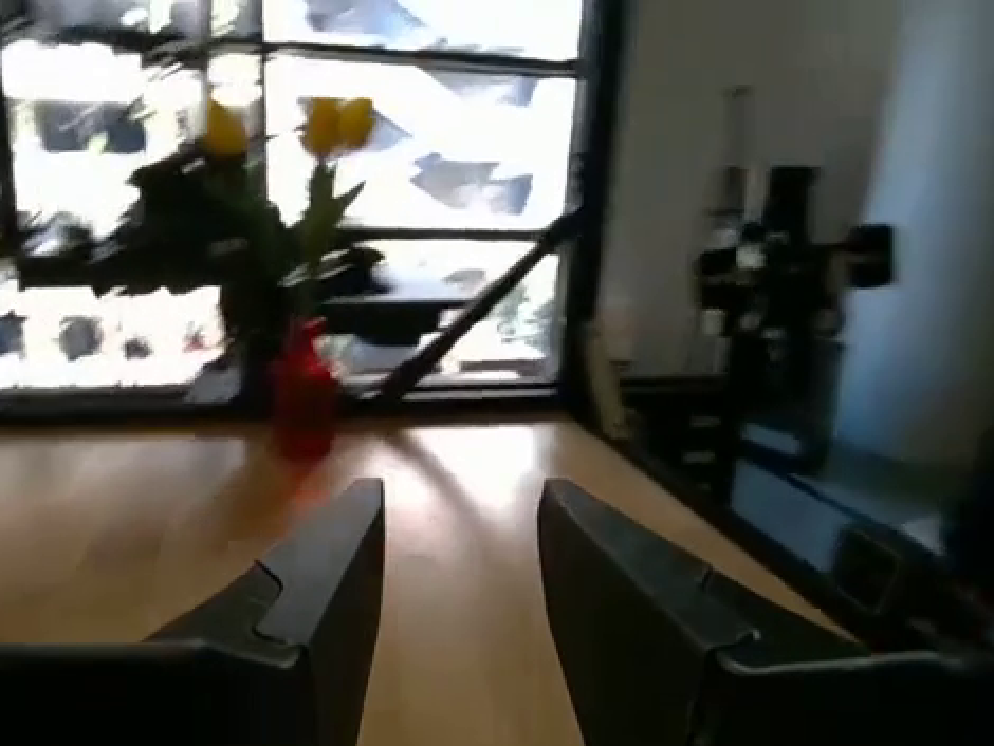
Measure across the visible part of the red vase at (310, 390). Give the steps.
Real span ≈ 6.6 cm
Edge pixels: (271, 390), (339, 390)
Span in pixels = 339 - 271 = 68 px
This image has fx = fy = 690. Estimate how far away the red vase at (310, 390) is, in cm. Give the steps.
Depth = focal length * real span / span in pixels = 690 * 6.6 / 68 = 67.0 cm
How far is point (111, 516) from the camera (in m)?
0.522
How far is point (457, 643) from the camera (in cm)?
39.4
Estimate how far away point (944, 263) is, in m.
2.614
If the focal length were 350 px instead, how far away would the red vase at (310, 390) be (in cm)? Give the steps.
Depth = focal length * real span / span in pixels = 350 * 6.6 / 68 = 34.0 cm
